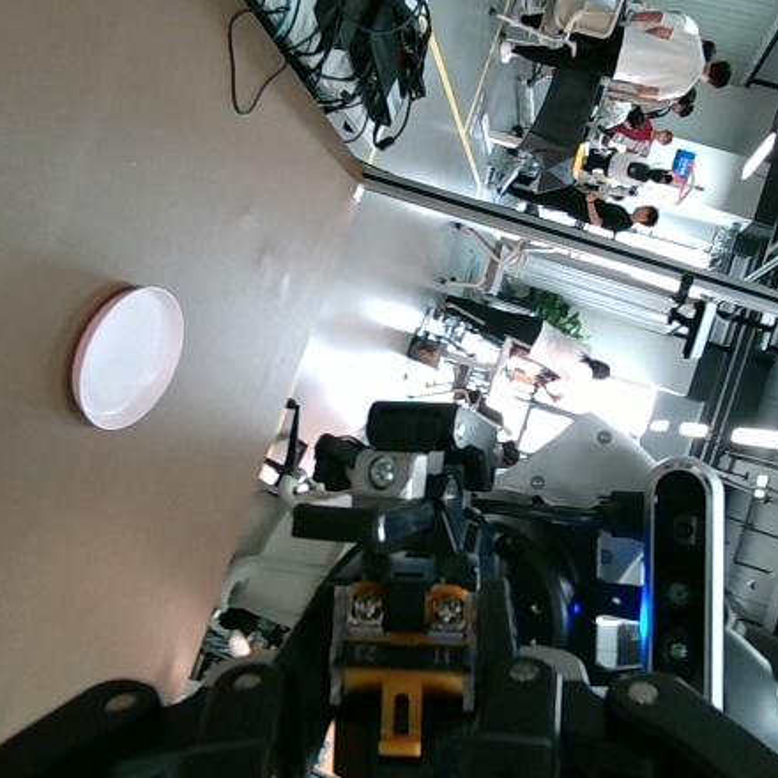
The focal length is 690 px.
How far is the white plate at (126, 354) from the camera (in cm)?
84.1
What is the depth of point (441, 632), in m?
0.14
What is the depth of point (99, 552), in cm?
94.3
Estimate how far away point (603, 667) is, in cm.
24.9
